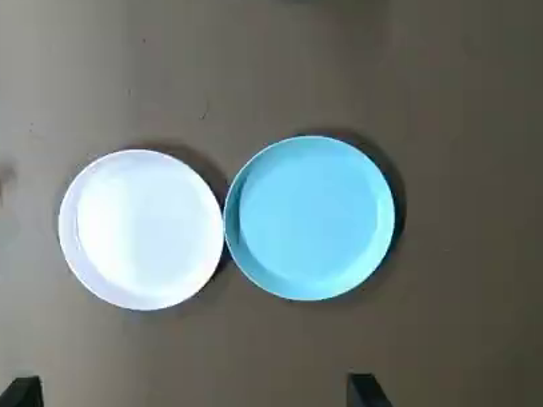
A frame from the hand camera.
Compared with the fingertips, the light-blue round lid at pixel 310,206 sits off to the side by 10 cm right.
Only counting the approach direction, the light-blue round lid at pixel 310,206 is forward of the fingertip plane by 42 cm.
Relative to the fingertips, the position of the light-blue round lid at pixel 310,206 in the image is higher.
